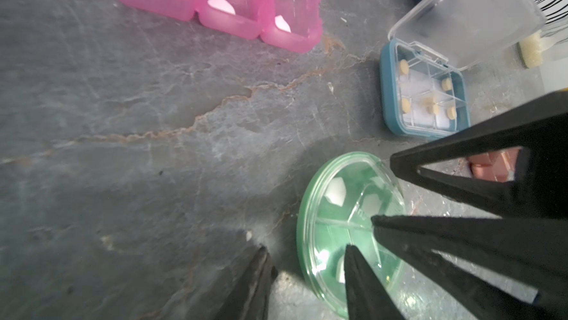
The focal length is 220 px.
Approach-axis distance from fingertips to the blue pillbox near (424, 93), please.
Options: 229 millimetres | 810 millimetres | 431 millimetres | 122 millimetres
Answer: 122 millimetres
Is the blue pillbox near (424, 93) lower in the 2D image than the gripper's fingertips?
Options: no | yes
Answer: no
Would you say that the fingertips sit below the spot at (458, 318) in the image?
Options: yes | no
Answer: no
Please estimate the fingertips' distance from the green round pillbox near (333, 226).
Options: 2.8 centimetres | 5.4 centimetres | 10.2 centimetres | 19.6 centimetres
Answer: 2.8 centimetres
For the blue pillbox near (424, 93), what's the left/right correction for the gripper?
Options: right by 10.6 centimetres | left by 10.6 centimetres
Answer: right by 10.6 centimetres
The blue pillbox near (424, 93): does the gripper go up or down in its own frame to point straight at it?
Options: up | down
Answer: up
